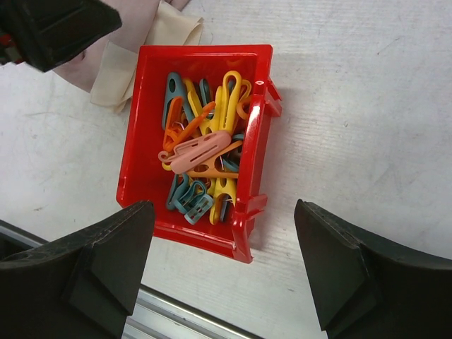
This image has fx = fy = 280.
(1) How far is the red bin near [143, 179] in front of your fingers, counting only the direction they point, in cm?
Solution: 8.1 cm
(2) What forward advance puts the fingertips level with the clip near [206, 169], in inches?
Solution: 3.3 in
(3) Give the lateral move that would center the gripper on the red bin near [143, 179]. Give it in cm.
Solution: 7.4 cm left
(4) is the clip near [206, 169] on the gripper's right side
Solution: No
